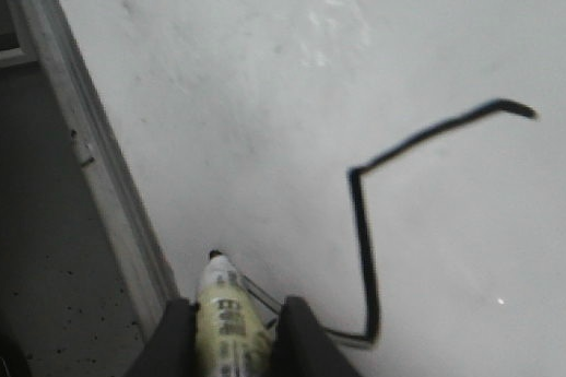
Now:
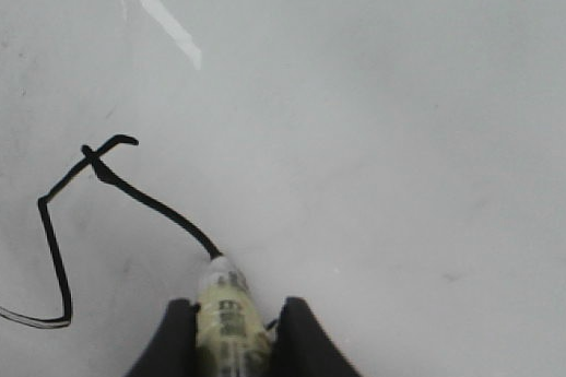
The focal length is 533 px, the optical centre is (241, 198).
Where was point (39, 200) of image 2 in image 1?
[352, 170]
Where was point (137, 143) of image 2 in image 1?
[532, 116]
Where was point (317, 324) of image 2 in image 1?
on the gripper
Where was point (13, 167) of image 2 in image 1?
[319, 121]
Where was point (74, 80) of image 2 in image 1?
[442, 13]
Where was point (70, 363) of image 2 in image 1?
out of view
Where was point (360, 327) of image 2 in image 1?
out of view
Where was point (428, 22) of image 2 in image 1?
out of view
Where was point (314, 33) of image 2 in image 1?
out of view
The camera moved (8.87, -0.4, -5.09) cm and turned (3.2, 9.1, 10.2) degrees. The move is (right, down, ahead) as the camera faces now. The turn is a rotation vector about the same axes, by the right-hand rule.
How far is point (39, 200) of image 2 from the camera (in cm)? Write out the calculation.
Match in image 1: (352, 170)
Lens distortion: small
With the camera's turn undone = (352, 170) rotated by (-3.2, -9.1, -10.2) degrees = (262, 189)
Parallax in x = 262 − 39 = 223 px
Pixels from centre = 262 − 241 = 21 px
Depth = (focal length × move right − pixels from centre × move ahead) / parallax = (533 × 8.87 − 21 × (-5.09)) / 223 = (4727.71 − (-106.89)) / 223 = 4834.6 / 223 = 21.7 cm
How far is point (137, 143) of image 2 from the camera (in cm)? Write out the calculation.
Match in image 1: (532, 116)
Lens distortion: small
With the camera's turn undone = (532, 116) rotated by (-3.2, -9.1, -10.2) degrees = (414, 111)
Parallax in x = 414 − 137 = 277 px
Pixels from centre = 414 − 241 = 173 px
Depth = (focal length × move right − pixels from centre × move ahead) / parallax = (533 × 8.87 − 173 × (-5.09)) / 277 = (4727.71 − (-880.57)) / 277 = 5608.28 / 277 = 20.2 cm
